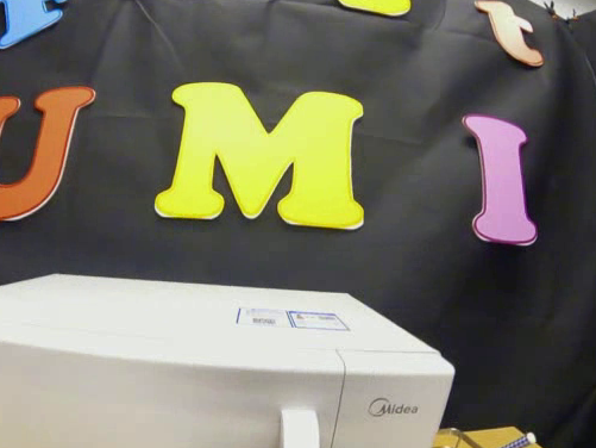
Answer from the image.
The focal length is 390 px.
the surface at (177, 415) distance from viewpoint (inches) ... 7.1
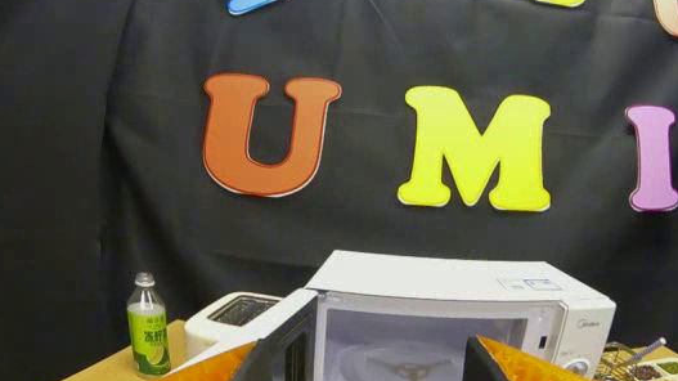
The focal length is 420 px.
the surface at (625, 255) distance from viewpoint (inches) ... 31.4
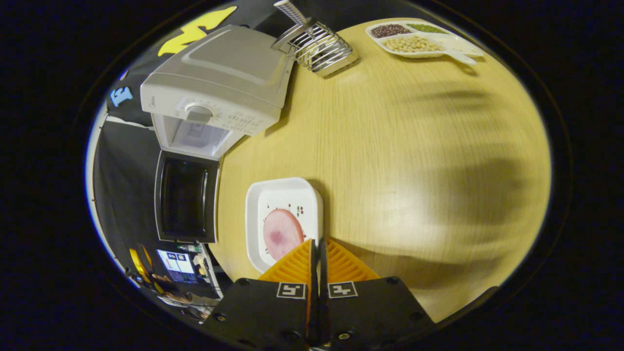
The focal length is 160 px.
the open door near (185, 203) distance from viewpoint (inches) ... 15.3
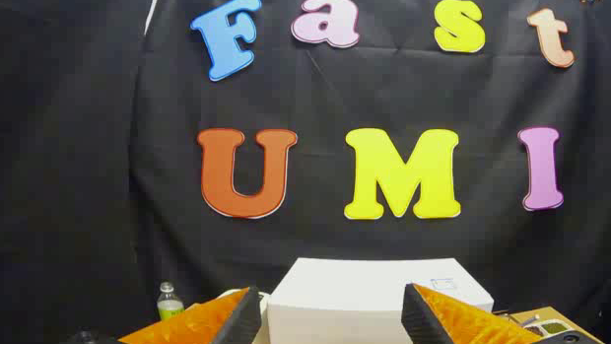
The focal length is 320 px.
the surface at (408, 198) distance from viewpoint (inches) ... 34.0
